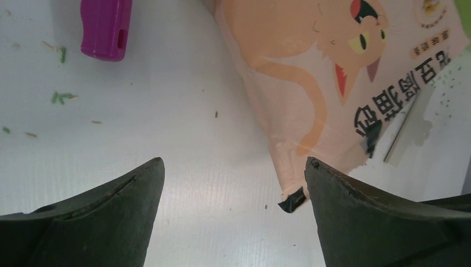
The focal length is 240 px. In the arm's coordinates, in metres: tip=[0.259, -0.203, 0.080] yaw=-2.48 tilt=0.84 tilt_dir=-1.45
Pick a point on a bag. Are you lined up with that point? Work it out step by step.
Bag: pixel (337, 58)
Where the gripper would land if lowered straight down: (194, 141)
Gap right in the image ≈ 0.104 m
Gap up in the image ≈ 0.070 m
Image right, in the arm's axes = (cos(yaw), sin(yaw)) = (cos(-2.48), sin(-2.48)) = (-0.789, -0.614)
Image up, in the arm's axes = (-sin(yaw), cos(yaw)) = (0.614, -0.789)
Move = gap right × image right + gap up × image up = 0.104 × (-0.789, -0.614) + 0.070 × (0.614, -0.789) = (-0.039, -0.119) m
Target = tip + move = (0.259, -0.203) + (-0.039, -0.119) = (0.220, -0.322) m
Length of the move = √((-0.039)² + (-0.119)²) = 0.125 m
Lined up (within 0.02 m)? 0.125 ≥ 0.02, so no
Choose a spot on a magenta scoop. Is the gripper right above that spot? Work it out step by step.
Magenta scoop: pixel (105, 14)
Where the gripper would land if lowered straight down: (194, 141)
Gap right in the image ≈ -0.063 m
Gap up in the image ≈ 0.091 m
Image right, in the arm's axes = (cos(yaw), sin(yaw)) = (cos(-2.48), sin(-2.48)) = (-0.789, -0.614)
Image up, in the arm's axes = (-sin(yaw), cos(yaw)) = (0.614, -0.789)
Move = gap right × image right + gap up × image up = -0.063 × (-0.789, -0.614) + 0.091 × (0.614, -0.789) = (0.106, -0.033) m
Target = tip + move = (0.259, -0.203) + (0.106, -0.033) = (0.365, -0.236) m
Length of the move = √(0.106² + (-0.033)²) = 0.111 m
Lined up (within 0.02 m)? 0.111 ≥ 0.02, so no
